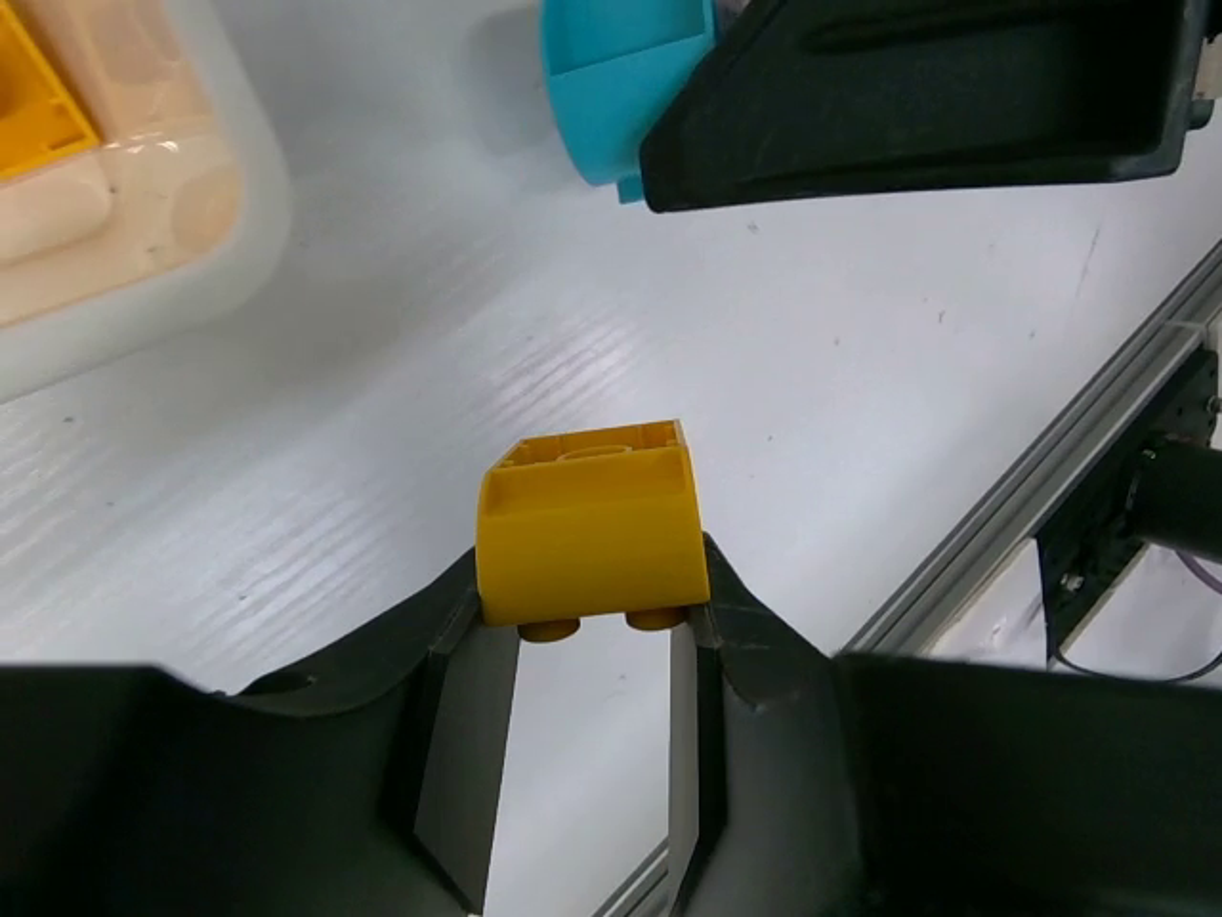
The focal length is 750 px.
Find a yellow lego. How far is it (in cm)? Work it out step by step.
Location: (587, 526)
Edges: (477, 548), (700, 520)
Size in the image = √((700 - 477)² + (548 - 520)²) = 225 px
Actual size ≈ 3.3 cm
Depth = focal length × actual size / size in the image = 750 × 3.3 / 225 = 11.0 cm
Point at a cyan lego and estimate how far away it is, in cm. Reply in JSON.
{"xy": [621, 77], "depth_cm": 13.3}
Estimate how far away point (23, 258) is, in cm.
14.7
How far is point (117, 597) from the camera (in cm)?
17.2
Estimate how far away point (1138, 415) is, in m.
0.43
